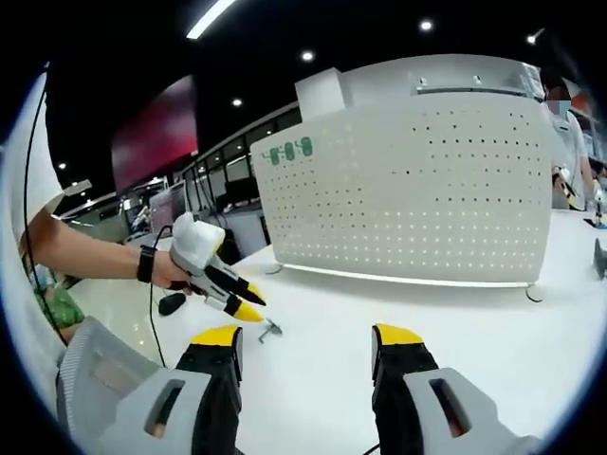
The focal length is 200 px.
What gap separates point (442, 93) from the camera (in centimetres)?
22.1

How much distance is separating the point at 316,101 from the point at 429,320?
9.826 feet

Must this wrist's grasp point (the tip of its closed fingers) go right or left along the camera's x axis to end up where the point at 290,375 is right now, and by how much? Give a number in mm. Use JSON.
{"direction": "left", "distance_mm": 34}

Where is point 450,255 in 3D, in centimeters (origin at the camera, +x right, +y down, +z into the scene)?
(27.9, 4.2, 31.6)

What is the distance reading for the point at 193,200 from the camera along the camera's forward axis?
4.97 metres

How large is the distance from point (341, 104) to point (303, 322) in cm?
275.9

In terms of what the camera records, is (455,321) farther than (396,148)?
No

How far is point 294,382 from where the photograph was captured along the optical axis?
0.22 meters

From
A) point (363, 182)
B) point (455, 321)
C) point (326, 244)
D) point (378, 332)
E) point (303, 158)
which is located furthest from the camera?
point (326, 244)

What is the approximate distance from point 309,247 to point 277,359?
0.30 metres

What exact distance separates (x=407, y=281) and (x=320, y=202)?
0.27 meters

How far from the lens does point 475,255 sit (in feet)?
0.92

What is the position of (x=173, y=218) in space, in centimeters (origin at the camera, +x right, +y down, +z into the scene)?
(-58.5, -6.8, 73.5)

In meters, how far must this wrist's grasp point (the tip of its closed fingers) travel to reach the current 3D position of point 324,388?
0.16

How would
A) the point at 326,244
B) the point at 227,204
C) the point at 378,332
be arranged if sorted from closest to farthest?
the point at 378,332 < the point at 326,244 < the point at 227,204

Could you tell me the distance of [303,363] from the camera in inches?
9.89

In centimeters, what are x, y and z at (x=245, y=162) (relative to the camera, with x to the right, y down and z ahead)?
(-144.5, -168.0, 433.9)

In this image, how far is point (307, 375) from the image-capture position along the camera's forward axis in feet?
0.74

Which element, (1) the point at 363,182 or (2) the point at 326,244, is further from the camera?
(2) the point at 326,244

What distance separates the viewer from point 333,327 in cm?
31.7

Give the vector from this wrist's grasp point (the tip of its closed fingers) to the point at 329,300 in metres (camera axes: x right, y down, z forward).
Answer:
(0.036, 0.082, 0.267)

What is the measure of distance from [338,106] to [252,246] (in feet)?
7.34

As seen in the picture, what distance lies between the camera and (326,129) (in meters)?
0.38

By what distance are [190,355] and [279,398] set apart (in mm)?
205

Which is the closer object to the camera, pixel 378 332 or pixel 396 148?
pixel 378 332

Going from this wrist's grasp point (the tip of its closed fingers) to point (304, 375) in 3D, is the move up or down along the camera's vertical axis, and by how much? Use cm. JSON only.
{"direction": "down", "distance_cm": 14.2}

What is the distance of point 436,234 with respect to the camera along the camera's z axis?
32.2 cm
